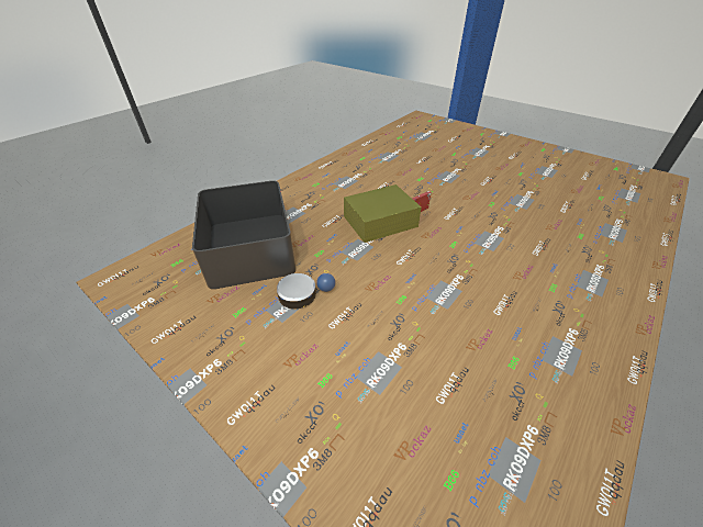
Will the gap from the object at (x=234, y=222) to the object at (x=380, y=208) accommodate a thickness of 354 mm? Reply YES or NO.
NO
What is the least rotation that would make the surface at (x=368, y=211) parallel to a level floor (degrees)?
0
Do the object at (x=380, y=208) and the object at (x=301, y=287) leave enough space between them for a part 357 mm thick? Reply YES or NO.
NO
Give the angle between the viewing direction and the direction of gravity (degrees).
48
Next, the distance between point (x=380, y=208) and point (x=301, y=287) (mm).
324
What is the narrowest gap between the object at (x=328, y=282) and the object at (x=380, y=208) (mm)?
171
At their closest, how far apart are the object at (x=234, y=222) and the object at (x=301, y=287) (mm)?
30
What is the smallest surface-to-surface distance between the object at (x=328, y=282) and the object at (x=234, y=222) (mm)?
76
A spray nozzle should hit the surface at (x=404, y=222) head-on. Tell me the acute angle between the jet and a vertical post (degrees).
90
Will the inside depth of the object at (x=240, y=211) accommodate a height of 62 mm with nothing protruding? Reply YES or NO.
YES
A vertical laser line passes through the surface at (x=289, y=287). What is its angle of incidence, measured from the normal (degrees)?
0
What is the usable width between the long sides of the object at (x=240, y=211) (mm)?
202
